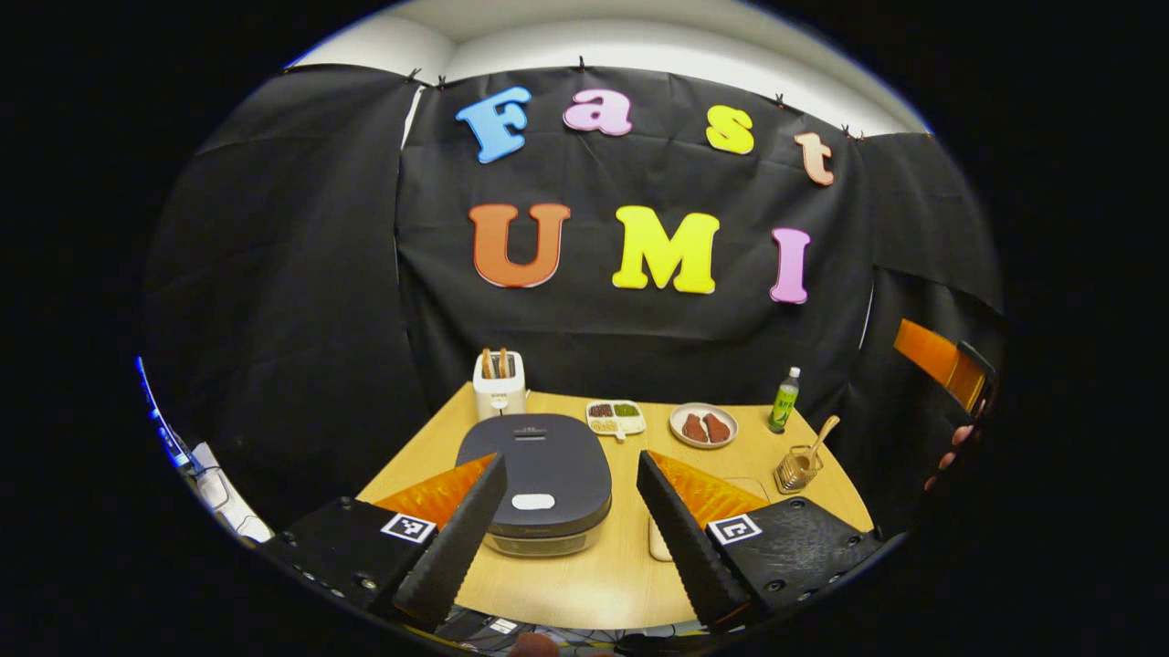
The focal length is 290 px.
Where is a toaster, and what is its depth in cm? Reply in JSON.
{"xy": [499, 382], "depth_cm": 61.2}
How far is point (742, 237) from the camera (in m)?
0.797
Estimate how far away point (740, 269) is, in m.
0.826
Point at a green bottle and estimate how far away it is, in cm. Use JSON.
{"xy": [783, 402], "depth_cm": 64.1}
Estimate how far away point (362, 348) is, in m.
0.712
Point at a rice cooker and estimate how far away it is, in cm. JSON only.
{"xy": [539, 479], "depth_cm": 32.0}
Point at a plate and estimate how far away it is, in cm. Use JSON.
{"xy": [702, 425], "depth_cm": 70.1}
